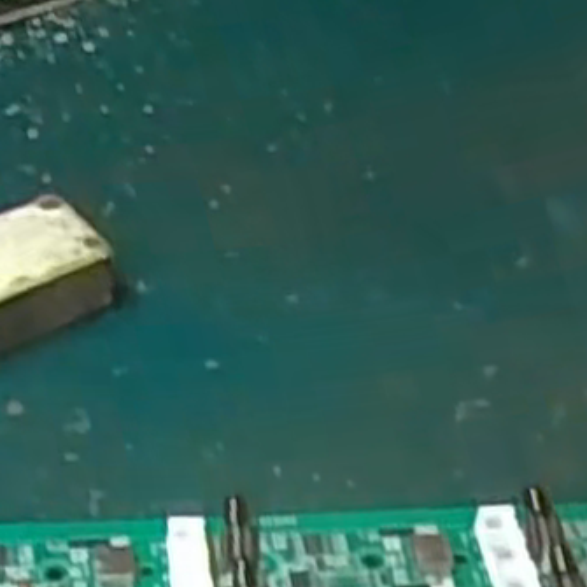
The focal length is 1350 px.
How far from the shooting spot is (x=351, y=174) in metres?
0.381

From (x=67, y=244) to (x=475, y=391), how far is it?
0.332 feet

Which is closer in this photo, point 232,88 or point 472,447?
point 472,447

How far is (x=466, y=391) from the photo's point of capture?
319 mm

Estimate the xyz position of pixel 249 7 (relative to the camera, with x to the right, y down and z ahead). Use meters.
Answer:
(-0.015, -0.094, 0.447)

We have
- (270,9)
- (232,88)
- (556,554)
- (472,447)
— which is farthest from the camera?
(270,9)

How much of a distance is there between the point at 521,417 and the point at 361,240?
70mm

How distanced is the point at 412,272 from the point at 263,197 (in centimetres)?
4.9

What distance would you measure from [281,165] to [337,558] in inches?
5.53

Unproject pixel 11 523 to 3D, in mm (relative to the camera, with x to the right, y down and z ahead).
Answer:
(-57, 47, 272)

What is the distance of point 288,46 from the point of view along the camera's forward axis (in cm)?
43.2

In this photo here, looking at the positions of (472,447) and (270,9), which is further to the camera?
(270,9)

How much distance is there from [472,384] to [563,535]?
0.162 feet

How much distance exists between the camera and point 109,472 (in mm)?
289

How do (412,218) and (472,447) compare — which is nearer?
(472,447)

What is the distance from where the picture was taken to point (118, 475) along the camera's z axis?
0.289 meters

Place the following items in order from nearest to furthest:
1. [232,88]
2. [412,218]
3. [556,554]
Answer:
[556,554] → [412,218] → [232,88]

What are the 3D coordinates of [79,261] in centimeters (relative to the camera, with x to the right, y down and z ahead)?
(-5.0, -0.7, 31.3)

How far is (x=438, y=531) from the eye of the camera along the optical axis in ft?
0.917

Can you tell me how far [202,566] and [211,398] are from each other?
0.056 metres

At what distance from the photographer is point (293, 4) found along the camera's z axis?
45.3 centimetres

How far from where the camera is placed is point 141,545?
27.0 cm

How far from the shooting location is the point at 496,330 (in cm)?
33.3
